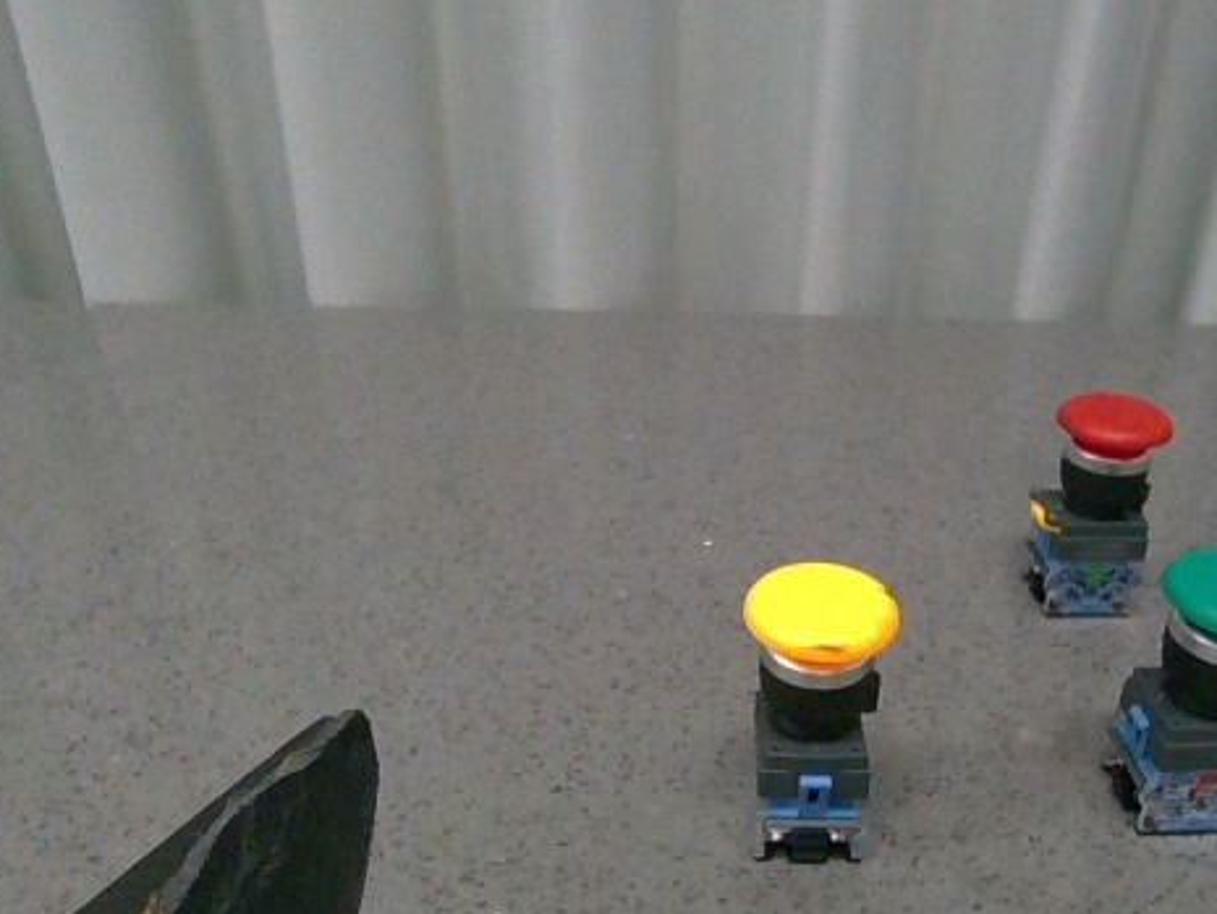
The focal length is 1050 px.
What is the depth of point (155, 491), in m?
0.468
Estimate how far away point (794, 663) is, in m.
0.253
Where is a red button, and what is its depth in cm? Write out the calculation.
Pixel: (1108, 422)
Edges: (1057, 414), (1170, 436)
Size in the image = √((1170 - 1057)² + (436 - 414)²) = 115 px
Physical size ≈ 3.7 cm
Distance from the camera = focal length × physical size / size in the image = 1050 × 3.7 / 115 = 33.8 cm
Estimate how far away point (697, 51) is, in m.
0.618
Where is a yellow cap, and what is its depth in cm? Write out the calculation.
Pixel: (825, 616)
Edges: (744, 616), (899, 616)
Size in the image = 899 - 744 = 155 px
Physical size ≈ 3.8 cm
Distance from the camera = focal length × physical size / size in the image = 1050 × 3.8 / 155 = 25.7 cm
